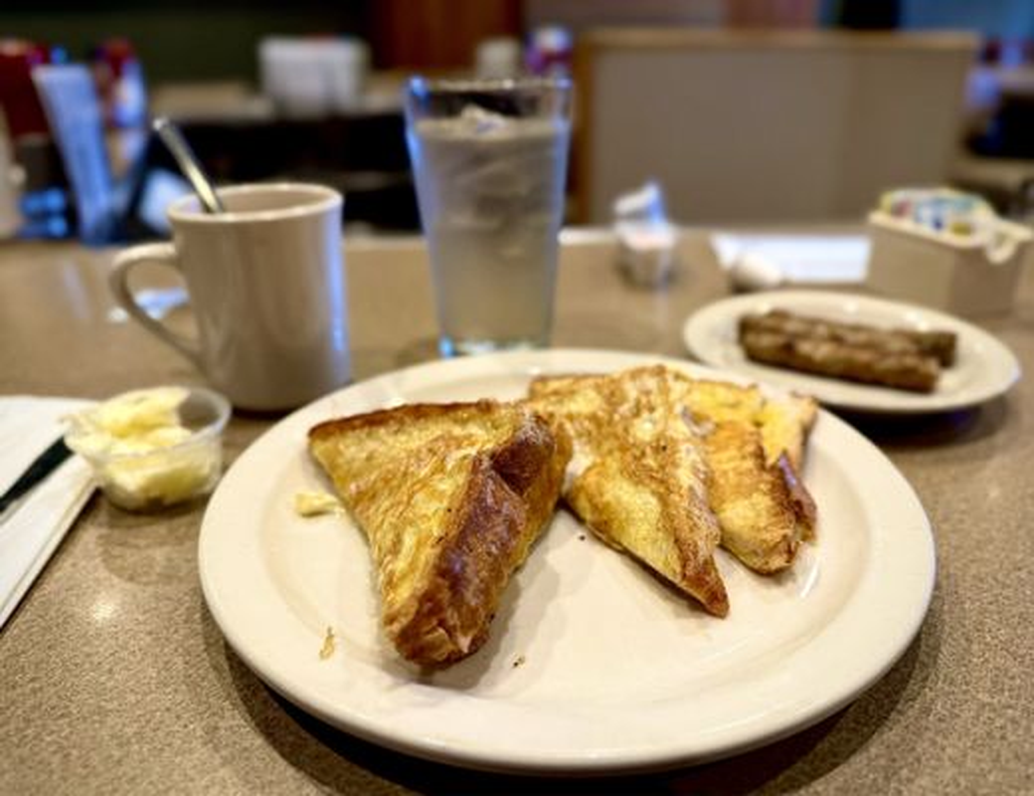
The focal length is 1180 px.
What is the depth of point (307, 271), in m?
0.544
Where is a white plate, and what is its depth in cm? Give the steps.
Location: (569, 607)
Edge pixels: (205, 590), (915, 625)
Size in the image = √((915 - 205)² + (625 - 590)²) = 711 px
Physical size ≈ 24.7 cm
Distance = focal length · physical size / size in the image = 1180 · 24.7 / 711 = 41.0 cm
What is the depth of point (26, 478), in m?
0.498
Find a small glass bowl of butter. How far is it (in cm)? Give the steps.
Location: (154, 444)
Edge pixels: (68, 446), (221, 438)
Size in the image = √((221 - 68)² + (446 - 438)²) = 153 px
Physical size ≈ 6.5 cm
Distance = focal length · physical size / size in the image = 1180 · 6.5 / 153 = 50.1 cm
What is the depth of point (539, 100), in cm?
58.2
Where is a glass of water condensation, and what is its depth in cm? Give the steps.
Location: (490, 203)
Edge pixels: (488, 80), (496, 349)
Size in the image = √((496 - 488)² + (349 - 80)²) = 269 px
Physical size ≈ 13.6 cm
Distance = focal length · physical size / size in the image = 1180 · 13.6 / 269 = 59.7 cm
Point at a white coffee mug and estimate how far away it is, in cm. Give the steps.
Location: (257, 291)
Edge pixels: (219, 190), (309, 400)
Size in the image = √((309 - 219)² + (400 - 190)²) = 228 px
Physical size ≈ 10.6 cm
Distance = focal length · physical size / size in the image = 1180 · 10.6 / 228 = 54.9 cm
